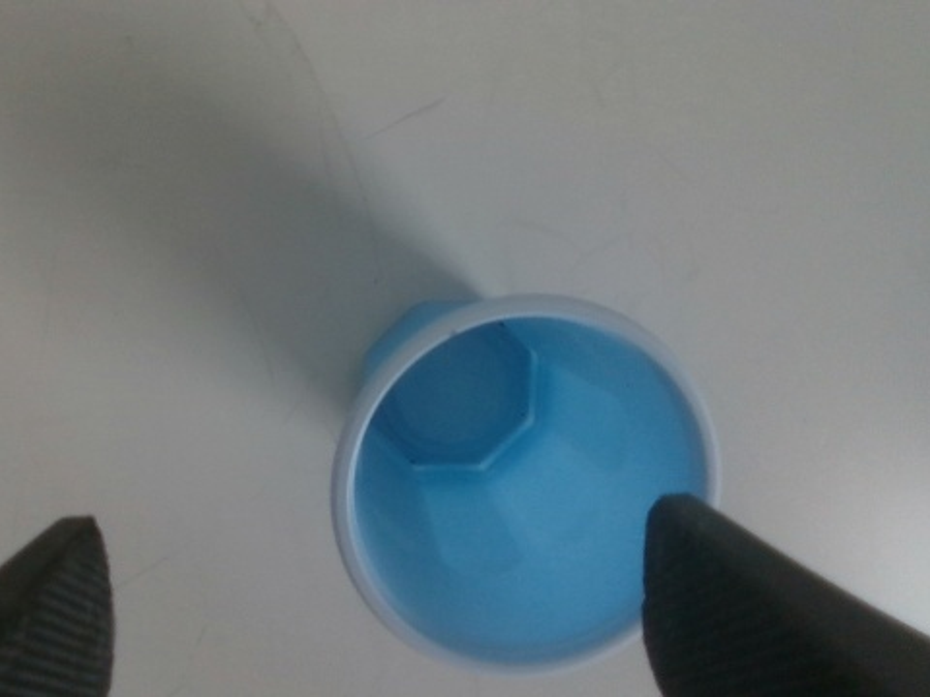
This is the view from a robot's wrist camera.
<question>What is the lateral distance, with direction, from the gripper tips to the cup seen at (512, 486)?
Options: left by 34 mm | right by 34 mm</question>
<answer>right by 34 mm</answer>
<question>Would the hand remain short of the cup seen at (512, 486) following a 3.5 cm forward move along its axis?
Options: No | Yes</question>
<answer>Yes</answer>
